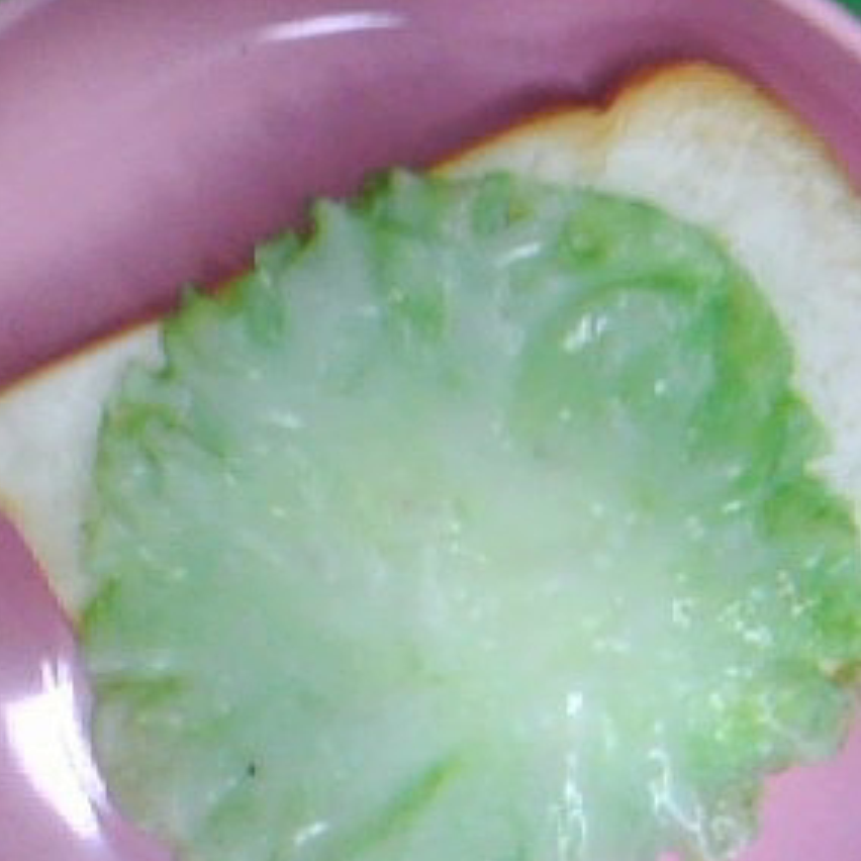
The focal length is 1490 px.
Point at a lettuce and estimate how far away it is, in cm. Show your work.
Position in the image: (483, 586)
Edge pixels: (95, 747), (817, 422)
Size in the image = sqrt((817 - 95)^2 + (747 - 422)^2) = 792 px
Actual size: about 11.3 cm
Distance = focal length * actual size / size in the image = 1490 * 11.3 / 792 = 21.3 cm
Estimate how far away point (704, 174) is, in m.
0.217
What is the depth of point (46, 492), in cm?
20.5
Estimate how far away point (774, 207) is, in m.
0.219
